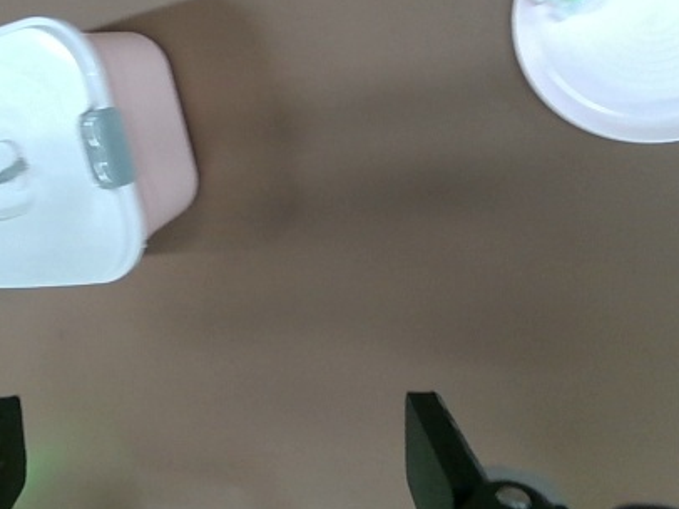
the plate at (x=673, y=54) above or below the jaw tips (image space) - Above.
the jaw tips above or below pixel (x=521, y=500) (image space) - Above.
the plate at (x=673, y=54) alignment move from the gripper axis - Right: 31 centimetres, up: 11 centimetres.
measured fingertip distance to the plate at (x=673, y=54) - 44 centimetres.
